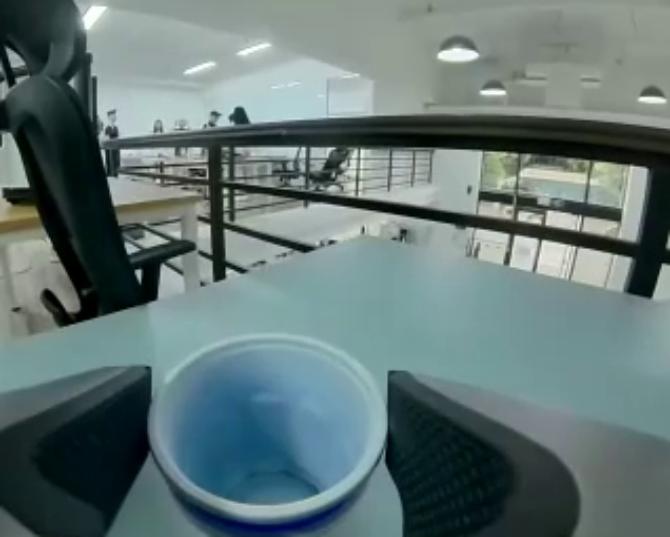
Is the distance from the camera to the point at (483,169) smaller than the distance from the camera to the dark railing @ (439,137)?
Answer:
no
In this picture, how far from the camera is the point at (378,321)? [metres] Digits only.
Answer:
0.37
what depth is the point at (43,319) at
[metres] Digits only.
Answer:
1.44
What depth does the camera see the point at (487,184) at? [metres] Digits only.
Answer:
6.87
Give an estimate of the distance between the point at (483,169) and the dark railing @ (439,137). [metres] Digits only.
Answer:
7.03
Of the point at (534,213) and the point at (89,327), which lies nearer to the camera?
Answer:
point at (89,327)
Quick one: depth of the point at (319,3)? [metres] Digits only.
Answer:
3.24
